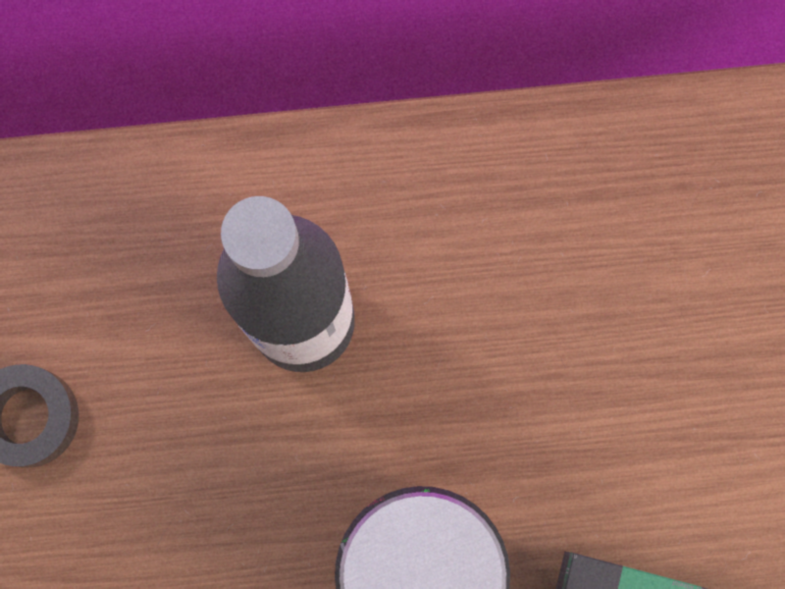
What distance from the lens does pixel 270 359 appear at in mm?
732

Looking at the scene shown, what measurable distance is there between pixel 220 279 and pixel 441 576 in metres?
0.171

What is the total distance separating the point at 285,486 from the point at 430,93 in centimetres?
47.1

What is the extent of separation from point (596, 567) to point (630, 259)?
0.180m

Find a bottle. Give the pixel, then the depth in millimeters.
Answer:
[285,285], 566 millimeters

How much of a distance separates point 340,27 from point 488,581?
0.476m

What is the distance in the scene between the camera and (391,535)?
0.606 m

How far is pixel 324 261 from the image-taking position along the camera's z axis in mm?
597

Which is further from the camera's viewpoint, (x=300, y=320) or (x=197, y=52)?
(x=197, y=52)

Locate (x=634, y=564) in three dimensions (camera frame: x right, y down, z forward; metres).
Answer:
(0.134, 0.150, 0.729)

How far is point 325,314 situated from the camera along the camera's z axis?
61.2cm

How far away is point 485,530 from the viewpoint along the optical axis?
606 millimetres

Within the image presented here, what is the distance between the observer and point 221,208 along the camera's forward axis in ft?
2.514

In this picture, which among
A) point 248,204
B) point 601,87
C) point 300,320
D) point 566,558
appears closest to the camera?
point 248,204

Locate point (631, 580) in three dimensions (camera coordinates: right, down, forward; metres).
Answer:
(0.125, 0.150, 0.688)

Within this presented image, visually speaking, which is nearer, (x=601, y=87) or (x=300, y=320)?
(x=300, y=320)

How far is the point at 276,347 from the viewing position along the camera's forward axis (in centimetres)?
64.3

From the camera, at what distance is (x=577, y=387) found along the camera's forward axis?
746 mm
